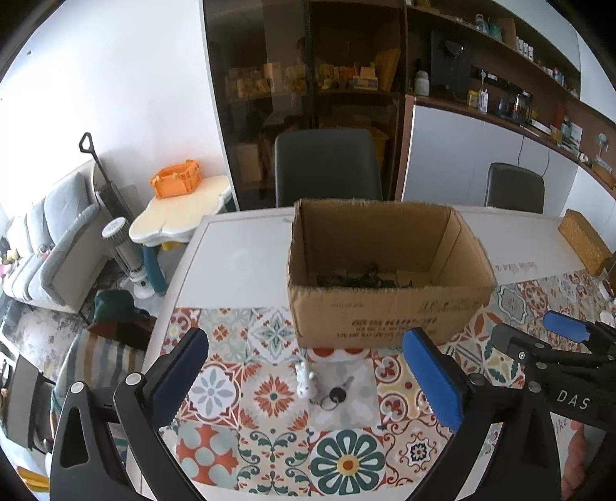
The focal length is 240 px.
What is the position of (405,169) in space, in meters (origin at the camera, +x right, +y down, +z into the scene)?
(0.459, -0.427, 0.964)

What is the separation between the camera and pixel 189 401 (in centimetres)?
26.5

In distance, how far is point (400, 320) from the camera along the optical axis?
0.810ft

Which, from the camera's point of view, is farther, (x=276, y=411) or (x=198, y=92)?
(x=198, y=92)

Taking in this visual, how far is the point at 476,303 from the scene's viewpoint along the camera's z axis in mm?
214

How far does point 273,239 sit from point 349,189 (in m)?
0.46

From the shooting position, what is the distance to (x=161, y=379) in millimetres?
65

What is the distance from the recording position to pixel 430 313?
9.16 inches

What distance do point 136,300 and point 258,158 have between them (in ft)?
3.98

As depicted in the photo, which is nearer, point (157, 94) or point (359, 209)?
point (359, 209)

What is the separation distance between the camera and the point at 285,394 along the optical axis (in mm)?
277

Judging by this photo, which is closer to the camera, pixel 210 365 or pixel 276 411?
pixel 276 411

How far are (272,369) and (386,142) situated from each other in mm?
1163

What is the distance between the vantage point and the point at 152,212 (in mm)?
1152

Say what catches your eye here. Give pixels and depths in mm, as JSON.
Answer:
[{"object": "white figurine keychain", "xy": [307, 382], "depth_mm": 267}, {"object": "orange crate", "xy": [177, 179], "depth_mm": 1169}, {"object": "open cardboard box", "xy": [385, 312], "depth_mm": 235}, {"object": "black key", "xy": [339, 393], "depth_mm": 270}]

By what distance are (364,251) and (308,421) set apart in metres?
0.26

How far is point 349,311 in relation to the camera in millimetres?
233

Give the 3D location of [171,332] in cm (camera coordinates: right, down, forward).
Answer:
(-23.1, 12.0, 34.9)
